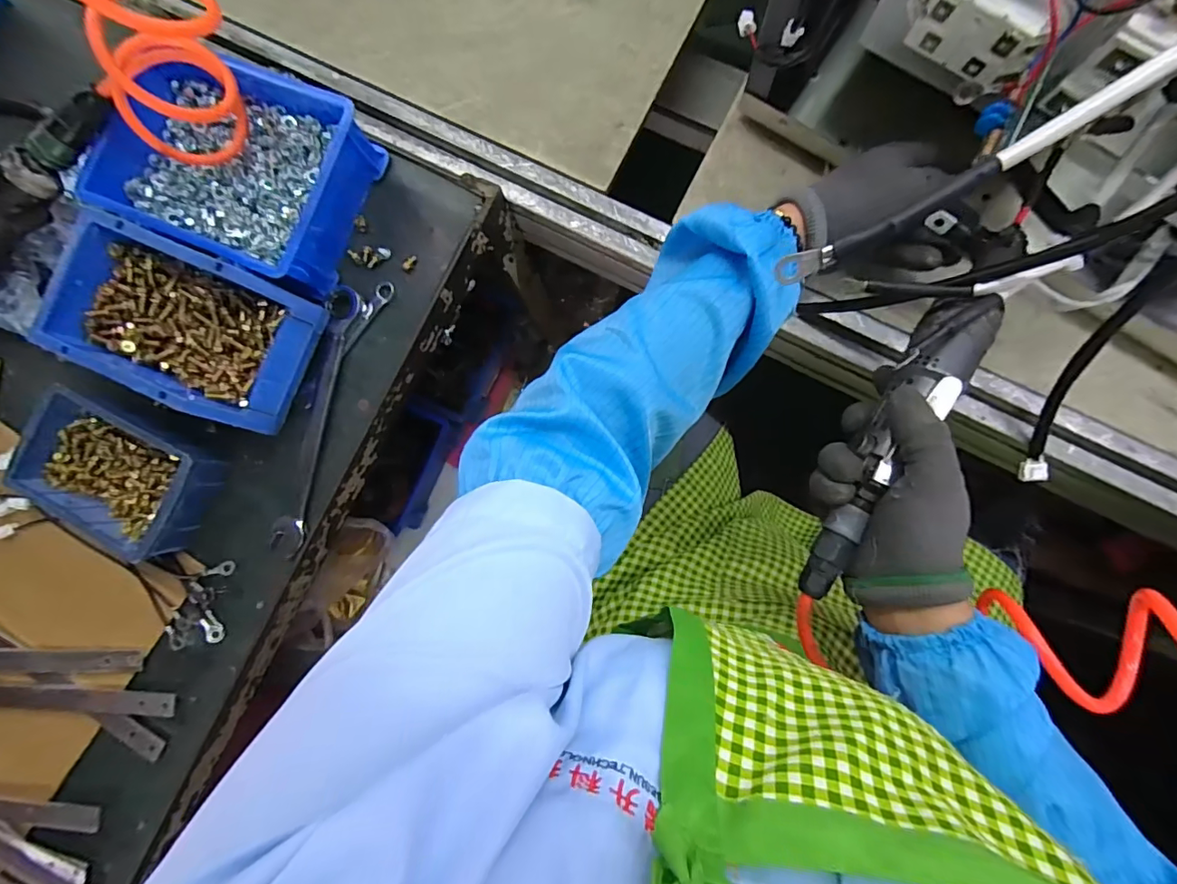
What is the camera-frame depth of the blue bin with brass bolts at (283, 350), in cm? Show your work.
Edge pixels: (54, 272), (302, 380)
Actual size across the view ≈ 22.0 cm
Size in pixels = sqrt((302 - 54)^2 + (380 - 272)^2) = 270 px
Focal length ≈ 500 px
Distance from the camera = focal length * actual size / size in pixels = 500 * 22.0 / 270 = 40.7 cm
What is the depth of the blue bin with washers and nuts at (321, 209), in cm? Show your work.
Edge pixels: (111, 118), (355, 217)
Actual size across the view ≈ 22.2 cm
Size in pixels = sqrt((355 - 111)^2 + (217 - 118)^2) = 263 px
Distance from the camera = focal length * actual size / size in pixels = 500 * 22.2 / 263 = 42.2 cm
